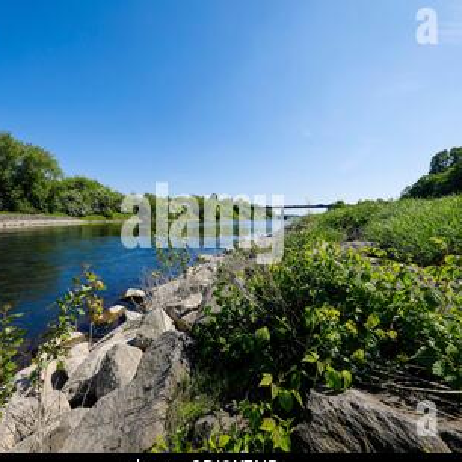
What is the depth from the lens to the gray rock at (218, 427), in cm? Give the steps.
Opposite edges: (193, 433), (241, 416)
Real span across the view ≈ 34.5 cm
Span in pixels = √((241 - 193)² + (433 - 416)²) = 51 px
Focal length ≈ 260 px
Distance from the camera = focal length × real span / span in pixels = 260 × 34.5 / 51 = 175.9 cm
